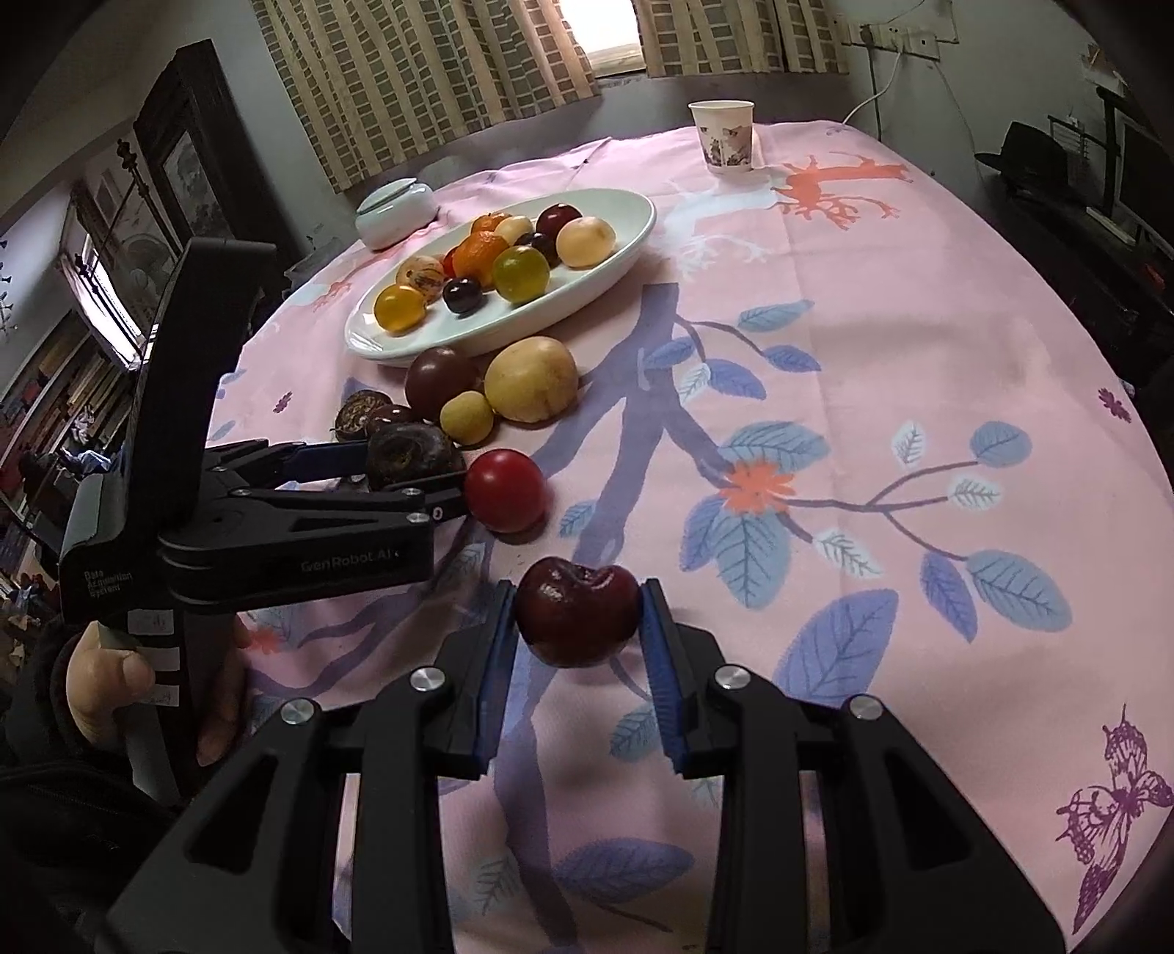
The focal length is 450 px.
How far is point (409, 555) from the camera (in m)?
0.123
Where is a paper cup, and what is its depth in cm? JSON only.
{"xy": [723, 120], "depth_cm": 34.0}
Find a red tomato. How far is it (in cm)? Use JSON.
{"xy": [503, 481], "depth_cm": 16.0}
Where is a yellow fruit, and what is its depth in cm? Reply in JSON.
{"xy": [467, 419], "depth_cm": 20.8}
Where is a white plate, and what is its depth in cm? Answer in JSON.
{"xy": [499, 323], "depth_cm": 22.5}
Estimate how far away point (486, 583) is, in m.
0.166
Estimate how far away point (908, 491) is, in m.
0.126
